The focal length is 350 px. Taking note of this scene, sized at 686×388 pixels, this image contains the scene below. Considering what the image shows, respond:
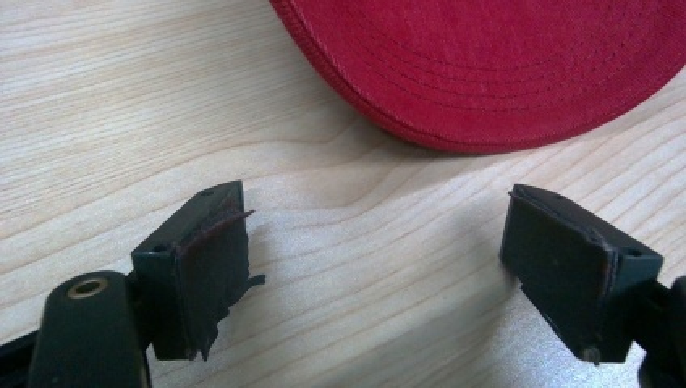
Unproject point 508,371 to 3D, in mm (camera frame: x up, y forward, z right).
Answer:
(-46, 90, 43)

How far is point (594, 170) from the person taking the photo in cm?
11.7

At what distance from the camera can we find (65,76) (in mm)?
133

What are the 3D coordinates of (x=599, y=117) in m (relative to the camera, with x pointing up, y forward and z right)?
(0.027, 0.120, 0.089)

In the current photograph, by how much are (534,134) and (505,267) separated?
0.046 metres

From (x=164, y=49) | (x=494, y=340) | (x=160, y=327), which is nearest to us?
(x=160, y=327)

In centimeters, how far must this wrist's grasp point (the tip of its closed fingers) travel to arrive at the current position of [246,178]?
4.3

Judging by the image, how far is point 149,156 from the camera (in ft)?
0.384

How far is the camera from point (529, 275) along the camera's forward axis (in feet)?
0.267

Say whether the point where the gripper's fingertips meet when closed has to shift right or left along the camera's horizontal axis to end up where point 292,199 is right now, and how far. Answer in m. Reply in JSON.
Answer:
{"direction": "left", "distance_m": 0.026}

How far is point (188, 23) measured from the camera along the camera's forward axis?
148 mm

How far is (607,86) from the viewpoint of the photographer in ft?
0.412

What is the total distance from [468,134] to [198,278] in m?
0.089

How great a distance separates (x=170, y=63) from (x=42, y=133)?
50 millimetres

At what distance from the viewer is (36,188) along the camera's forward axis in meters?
0.111

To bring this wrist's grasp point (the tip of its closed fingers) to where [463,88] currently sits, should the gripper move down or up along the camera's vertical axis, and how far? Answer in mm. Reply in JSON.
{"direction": "up", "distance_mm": 44}

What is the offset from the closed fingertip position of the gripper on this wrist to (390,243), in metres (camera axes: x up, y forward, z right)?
(-0.007, -0.009, 0.005)

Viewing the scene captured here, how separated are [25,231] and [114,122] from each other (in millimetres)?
44

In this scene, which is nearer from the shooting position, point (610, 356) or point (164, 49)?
point (610, 356)

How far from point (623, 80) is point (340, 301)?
0.128 meters

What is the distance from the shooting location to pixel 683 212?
11.1 cm

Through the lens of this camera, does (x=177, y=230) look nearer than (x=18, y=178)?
Yes

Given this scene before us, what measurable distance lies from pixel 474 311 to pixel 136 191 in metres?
0.108

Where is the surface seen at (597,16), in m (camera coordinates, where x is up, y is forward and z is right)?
(0.069, 0.136, 0.099)

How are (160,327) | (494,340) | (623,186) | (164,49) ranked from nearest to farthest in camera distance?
1. (160,327)
2. (494,340)
3. (623,186)
4. (164,49)

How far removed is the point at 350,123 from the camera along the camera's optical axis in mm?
124

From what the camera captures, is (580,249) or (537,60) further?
(537,60)
